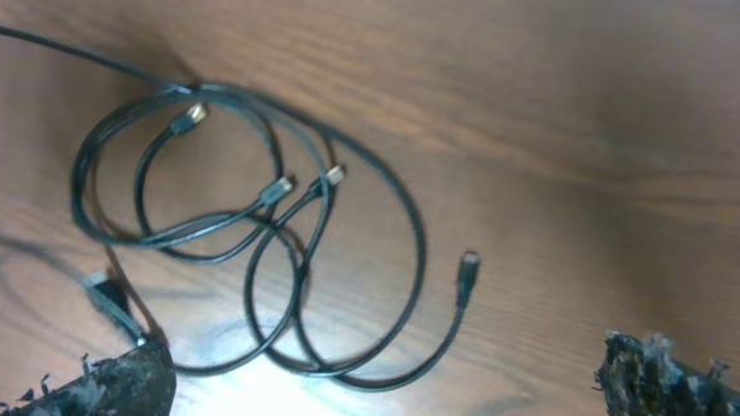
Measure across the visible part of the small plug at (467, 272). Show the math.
Real size: about 4.8 cm
Edge pixels: (460, 308), (472, 251)
Apparent size = sqrt((472 - 460)^2 + (308 - 251)^2) = 58 px
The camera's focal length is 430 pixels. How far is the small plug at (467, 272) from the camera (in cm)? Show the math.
Distance = focal length * real size / apparent size = 430 * 4.8 / 58 = 35.6 cm
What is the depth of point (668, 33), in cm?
37.9
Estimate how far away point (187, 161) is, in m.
0.382
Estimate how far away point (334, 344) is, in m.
0.355
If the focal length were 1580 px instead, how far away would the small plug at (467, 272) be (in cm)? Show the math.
Distance = focal length * real size / apparent size = 1580 * 4.8 / 58 = 130.8 cm
